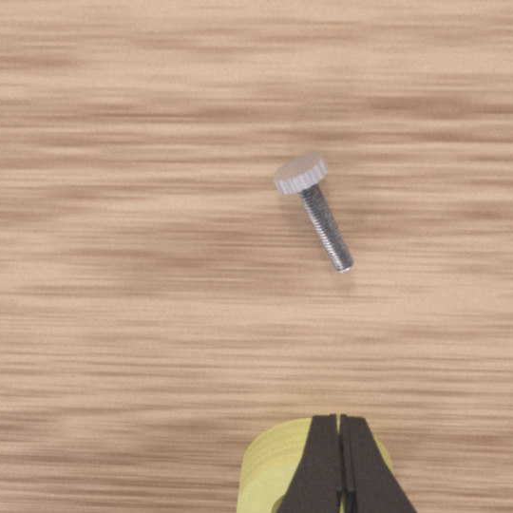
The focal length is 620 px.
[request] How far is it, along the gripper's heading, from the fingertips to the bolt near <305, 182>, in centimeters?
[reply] 6.7 centimeters
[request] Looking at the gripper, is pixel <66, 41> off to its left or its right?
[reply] left
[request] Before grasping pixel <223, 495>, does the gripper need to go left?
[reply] yes
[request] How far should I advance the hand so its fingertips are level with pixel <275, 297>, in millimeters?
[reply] 82 millimeters
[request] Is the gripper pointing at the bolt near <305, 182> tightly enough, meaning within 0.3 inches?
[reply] no
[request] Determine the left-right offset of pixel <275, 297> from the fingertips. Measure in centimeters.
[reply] left by 1.3 centimeters
